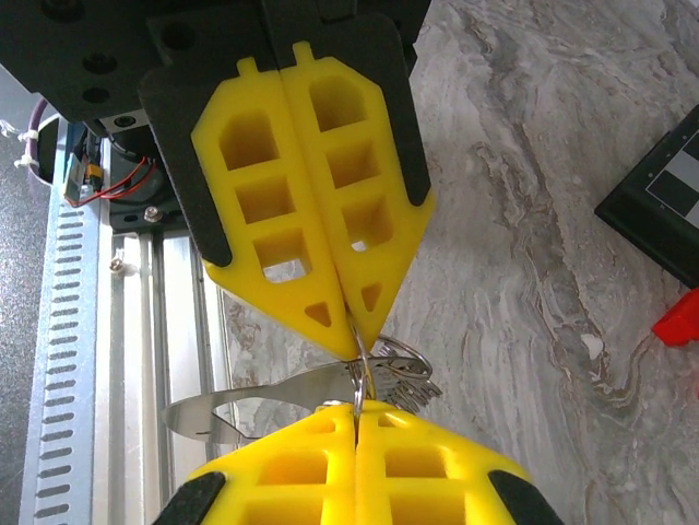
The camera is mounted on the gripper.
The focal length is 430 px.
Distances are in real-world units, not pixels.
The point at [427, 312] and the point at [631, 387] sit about 17.4 cm from each other.
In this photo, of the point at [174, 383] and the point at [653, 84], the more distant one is the point at [653, 84].
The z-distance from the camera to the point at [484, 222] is 39.8 cm.
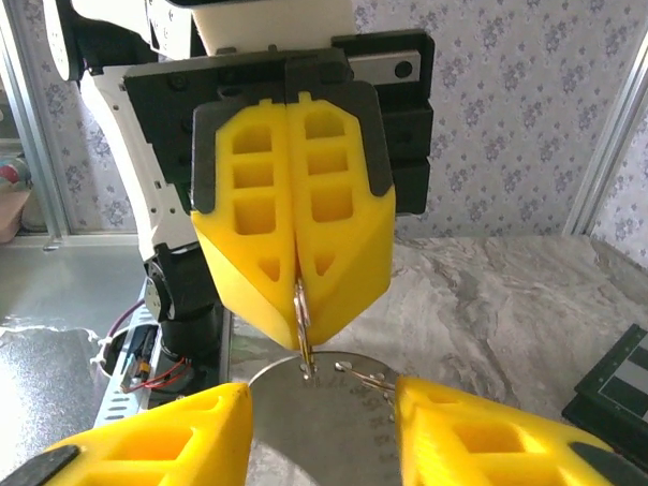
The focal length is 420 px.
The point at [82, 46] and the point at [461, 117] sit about 59.8 cm from each other.
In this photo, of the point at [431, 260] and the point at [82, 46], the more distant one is the point at [431, 260].
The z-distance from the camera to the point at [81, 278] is 61.7 cm.
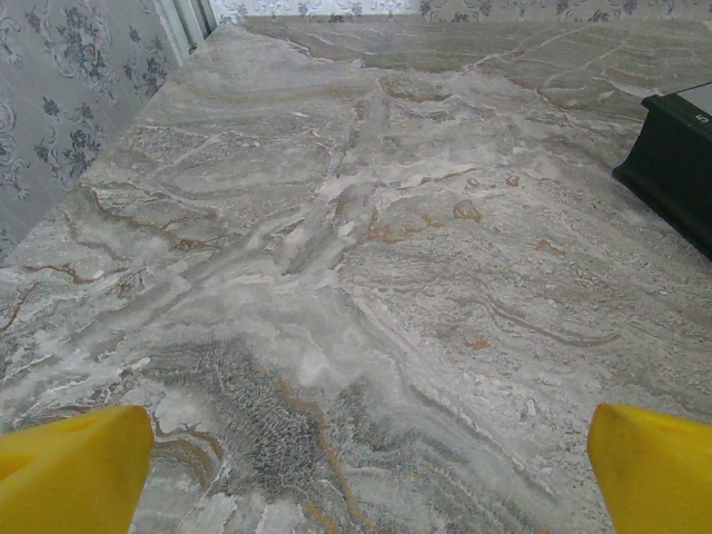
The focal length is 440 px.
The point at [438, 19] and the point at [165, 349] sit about 36.2 cm from each other.
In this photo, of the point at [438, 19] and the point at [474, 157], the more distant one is the point at [438, 19].
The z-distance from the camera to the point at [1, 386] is 18.0 cm.
